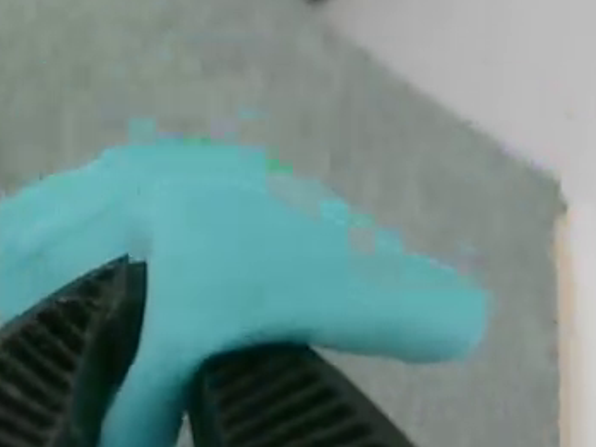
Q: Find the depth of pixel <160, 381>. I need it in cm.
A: ~11.6 cm
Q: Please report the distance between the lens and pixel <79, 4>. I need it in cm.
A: ~42.5 cm
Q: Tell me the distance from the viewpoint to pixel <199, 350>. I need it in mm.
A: ~113 mm
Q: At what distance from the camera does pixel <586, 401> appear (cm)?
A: ~56.8 cm
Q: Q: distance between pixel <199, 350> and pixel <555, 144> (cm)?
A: ~59.3 cm
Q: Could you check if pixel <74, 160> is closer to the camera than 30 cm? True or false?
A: false
